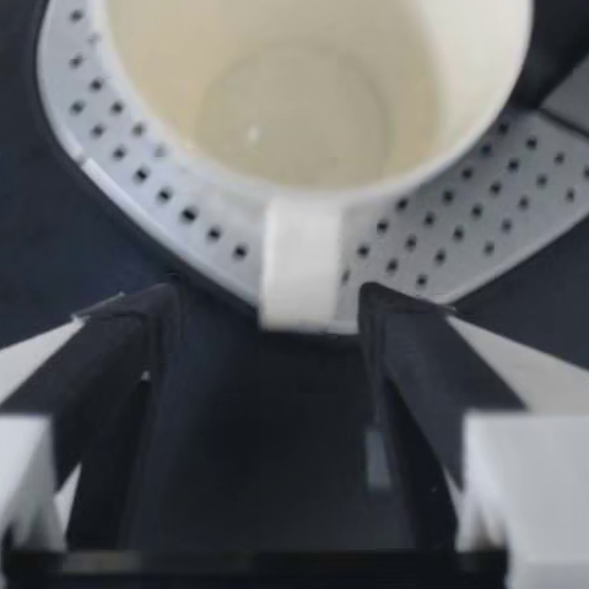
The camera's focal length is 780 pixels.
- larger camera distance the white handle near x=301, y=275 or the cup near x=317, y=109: The cup.
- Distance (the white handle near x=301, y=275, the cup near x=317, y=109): 8.7 centimetres.
